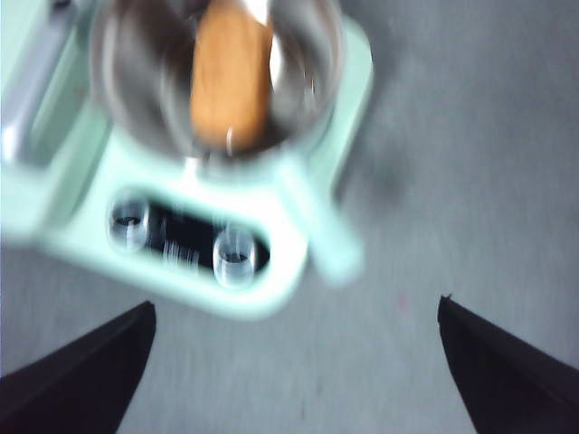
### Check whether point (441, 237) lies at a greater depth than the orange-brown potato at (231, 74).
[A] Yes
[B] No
[A] Yes

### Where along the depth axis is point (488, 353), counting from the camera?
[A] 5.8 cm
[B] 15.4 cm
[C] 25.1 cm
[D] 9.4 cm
[D] 9.4 cm

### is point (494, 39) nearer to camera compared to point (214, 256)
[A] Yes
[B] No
[B] No

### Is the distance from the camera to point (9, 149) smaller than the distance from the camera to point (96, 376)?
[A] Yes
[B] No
[B] No

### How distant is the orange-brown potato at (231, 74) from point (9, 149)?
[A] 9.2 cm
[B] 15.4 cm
[B] 15.4 cm

